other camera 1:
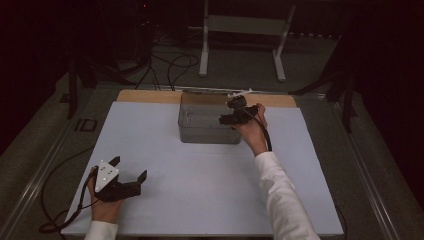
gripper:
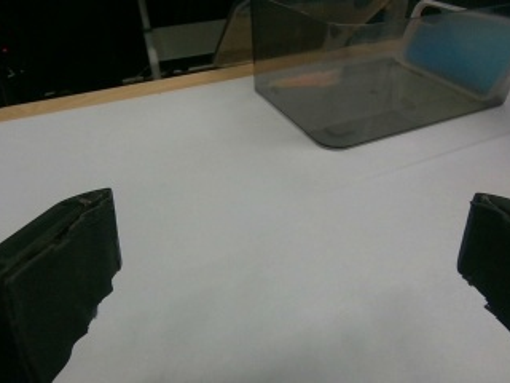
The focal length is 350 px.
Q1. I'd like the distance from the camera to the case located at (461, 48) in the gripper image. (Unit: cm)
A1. approx. 28.2 cm

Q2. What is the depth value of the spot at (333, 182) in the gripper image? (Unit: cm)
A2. approx. 26.1 cm

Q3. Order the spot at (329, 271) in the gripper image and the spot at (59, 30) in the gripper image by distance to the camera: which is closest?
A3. the spot at (329, 271) in the gripper image

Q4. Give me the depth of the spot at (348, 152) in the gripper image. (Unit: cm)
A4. approx. 29.3 cm

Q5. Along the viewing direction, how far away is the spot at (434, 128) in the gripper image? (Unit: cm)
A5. approx. 32.0 cm

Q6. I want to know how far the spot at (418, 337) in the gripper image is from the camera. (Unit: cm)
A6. approx. 16.5 cm

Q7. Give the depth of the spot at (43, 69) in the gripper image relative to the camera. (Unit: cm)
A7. approx. 170.6 cm

